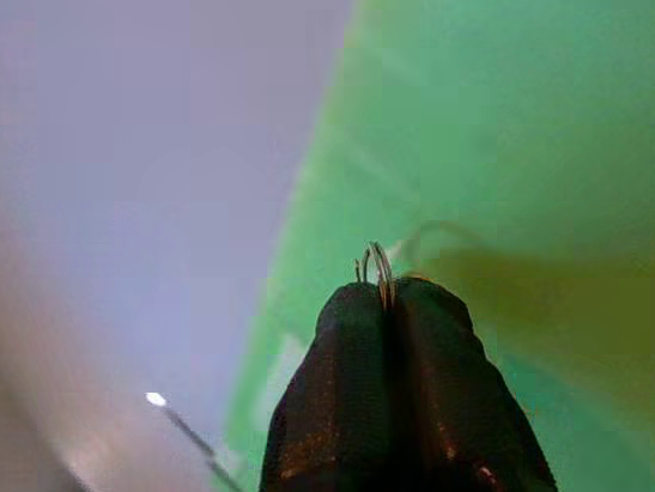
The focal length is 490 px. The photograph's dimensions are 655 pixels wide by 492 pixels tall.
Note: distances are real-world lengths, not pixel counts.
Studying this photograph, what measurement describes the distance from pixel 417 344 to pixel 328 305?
1.9cm

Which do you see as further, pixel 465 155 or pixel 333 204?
pixel 333 204

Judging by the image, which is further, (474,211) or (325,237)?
(325,237)

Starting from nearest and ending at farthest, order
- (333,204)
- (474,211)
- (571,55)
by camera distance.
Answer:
1. (571,55)
2. (474,211)
3. (333,204)

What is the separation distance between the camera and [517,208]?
9.6cm

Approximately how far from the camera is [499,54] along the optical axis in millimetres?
89

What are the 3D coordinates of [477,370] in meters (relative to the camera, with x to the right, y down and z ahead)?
(0.021, 0.018, 0.067)

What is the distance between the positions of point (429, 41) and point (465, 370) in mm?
65

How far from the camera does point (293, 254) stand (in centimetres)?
15.0

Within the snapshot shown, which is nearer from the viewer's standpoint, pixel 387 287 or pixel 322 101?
pixel 387 287

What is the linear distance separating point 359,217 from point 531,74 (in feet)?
0.17

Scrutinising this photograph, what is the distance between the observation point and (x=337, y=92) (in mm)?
114

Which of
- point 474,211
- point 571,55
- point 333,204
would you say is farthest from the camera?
point 333,204

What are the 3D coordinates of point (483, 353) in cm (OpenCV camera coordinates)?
(2.5, 1.7, 7.5)

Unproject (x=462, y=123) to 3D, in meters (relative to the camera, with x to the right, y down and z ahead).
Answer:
(0.028, -0.025, 0.098)

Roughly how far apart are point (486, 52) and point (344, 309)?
0.06 meters

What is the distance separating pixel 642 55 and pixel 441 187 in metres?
0.04

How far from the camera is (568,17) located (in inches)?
3.16

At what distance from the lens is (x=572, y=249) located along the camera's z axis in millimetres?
91

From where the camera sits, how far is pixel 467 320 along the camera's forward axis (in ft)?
0.28

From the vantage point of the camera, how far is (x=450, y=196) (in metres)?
0.10

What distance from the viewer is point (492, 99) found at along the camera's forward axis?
9.3cm
